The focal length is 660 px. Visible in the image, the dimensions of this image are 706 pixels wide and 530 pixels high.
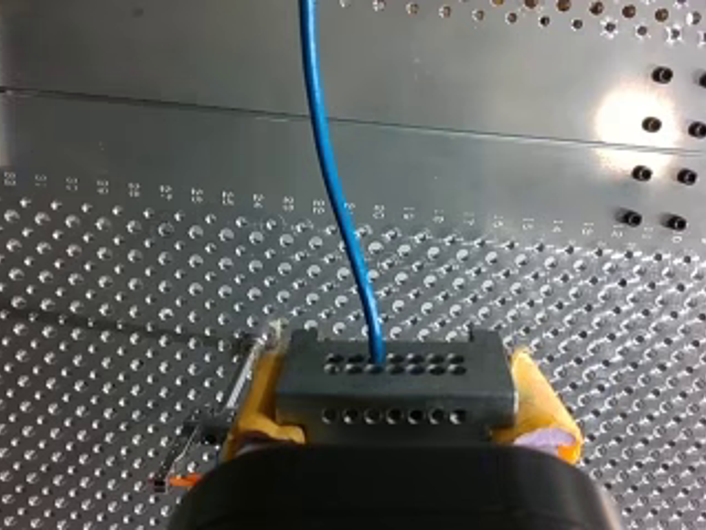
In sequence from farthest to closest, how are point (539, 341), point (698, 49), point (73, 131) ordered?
point (539, 341) → point (73, 131) → point (698, 49)

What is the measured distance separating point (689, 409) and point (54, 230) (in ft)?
1.514

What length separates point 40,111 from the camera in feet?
1.412

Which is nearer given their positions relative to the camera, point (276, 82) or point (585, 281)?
point (276, 82)

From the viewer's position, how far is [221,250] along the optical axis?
0.451 meters

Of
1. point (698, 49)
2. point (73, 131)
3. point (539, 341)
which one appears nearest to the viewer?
point (698, 49)

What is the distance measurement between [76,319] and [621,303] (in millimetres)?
377

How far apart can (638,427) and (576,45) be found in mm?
274

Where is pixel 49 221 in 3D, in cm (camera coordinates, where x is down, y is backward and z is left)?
(-2.8, -45.0, 19.9)

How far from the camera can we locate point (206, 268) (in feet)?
1.493

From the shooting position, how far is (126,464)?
0.502m

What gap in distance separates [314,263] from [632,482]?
0.292 metres

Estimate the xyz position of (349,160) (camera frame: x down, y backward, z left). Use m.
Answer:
(-0.068, -0.431, 0.002)

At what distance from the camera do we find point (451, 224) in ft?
1.445

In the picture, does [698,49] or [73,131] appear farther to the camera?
[73,131]

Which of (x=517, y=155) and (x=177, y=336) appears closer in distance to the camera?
(x=517, y=155)

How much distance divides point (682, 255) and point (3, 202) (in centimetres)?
45.1

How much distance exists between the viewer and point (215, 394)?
48.2 centimetres

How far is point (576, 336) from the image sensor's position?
460 millimetres

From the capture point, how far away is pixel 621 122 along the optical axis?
0.418 meters

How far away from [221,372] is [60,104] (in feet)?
0.668

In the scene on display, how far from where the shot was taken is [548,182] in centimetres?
43.0

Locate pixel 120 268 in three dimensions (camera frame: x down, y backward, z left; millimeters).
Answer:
(2, -459, 157)
